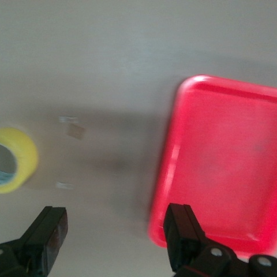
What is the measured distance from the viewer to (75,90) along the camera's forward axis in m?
0.386

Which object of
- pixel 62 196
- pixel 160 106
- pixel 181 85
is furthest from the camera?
pixel 62 196

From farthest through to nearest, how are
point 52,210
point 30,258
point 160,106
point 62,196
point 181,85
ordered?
1. point 62,196
2. point 160,106
3. point 181,85
4. point 52,210
5. point 30,258

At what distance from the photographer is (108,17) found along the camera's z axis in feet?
1.183

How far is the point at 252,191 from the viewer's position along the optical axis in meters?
0.448

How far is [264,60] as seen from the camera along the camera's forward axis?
1.275 ft

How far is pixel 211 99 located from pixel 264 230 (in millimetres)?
296

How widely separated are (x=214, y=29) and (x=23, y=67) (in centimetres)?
32.7

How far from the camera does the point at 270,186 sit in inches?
17.62

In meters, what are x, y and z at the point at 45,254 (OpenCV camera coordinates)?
(-0.054, 0.068, 0.127)

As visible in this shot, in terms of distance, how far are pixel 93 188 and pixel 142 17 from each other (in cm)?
31.7

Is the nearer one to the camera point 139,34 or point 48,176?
point 139,34

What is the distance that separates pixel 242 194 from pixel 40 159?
15.74 inches

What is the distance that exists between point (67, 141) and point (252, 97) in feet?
1.120

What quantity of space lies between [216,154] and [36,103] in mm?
343

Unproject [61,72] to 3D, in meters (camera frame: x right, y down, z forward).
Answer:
(-0.131, -0.113, 0.377)

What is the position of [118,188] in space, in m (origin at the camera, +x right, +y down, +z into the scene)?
(-0.040, 0.097, 0.434)

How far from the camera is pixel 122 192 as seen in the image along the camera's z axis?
0.436 metres

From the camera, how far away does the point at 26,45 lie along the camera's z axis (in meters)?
0.364

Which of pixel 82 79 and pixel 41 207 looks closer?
pixel 82 79

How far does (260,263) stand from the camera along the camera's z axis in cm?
10.4

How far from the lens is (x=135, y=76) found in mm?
385
